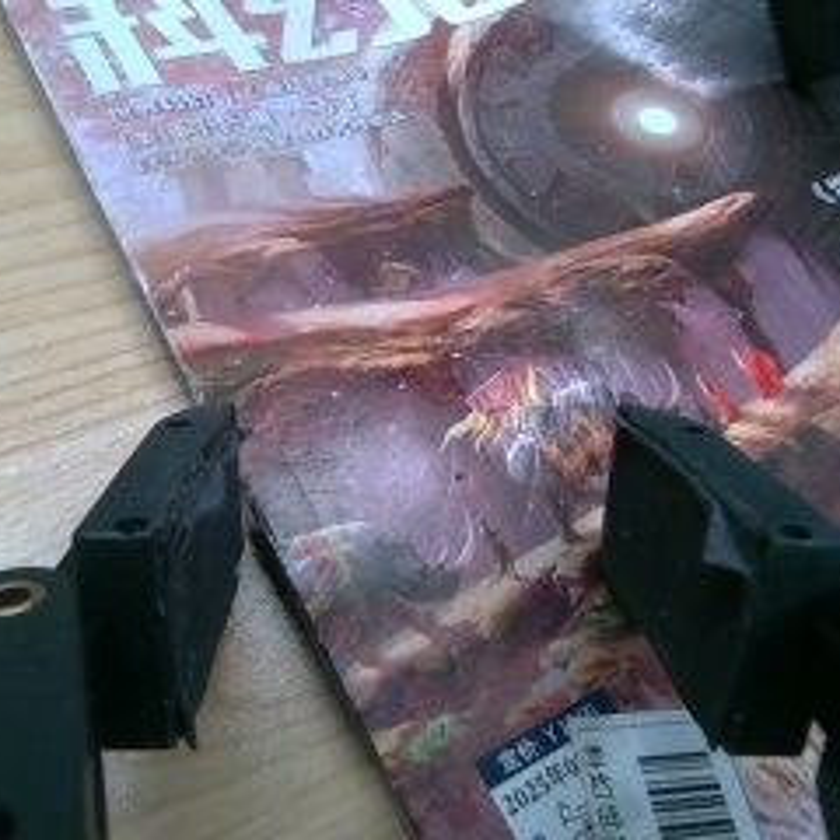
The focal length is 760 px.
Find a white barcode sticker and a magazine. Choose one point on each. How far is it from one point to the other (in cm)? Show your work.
White barcode sticker: pixel (663, 782), depth ≈ 8.1 cm
Magazine: pixel (491, 218), depth ≈ 14.9 cm
Difference in the image plane ≈ 7.9 cm
Depth difference = 14.9 − 8.1 = 6.8 cm
Distance = √(difference in the image plane² + depth difference²) = √(7.9² + 6.8²) = 10.4 cm
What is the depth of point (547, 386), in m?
0.12
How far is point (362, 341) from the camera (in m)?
0.12
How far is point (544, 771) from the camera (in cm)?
8.1
